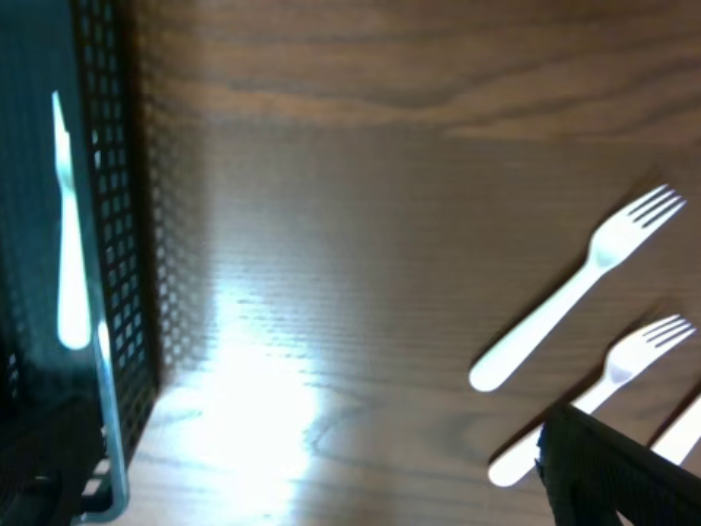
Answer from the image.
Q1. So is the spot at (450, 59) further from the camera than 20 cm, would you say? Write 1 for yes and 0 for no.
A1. 1

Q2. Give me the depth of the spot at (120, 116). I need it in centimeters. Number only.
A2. 24.9

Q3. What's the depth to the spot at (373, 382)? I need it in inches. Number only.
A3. 12.6

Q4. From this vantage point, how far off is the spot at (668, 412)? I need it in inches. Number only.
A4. 13.0

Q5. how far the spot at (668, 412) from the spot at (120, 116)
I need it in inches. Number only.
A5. 15.4

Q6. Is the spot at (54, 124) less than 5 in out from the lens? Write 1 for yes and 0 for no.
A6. 0

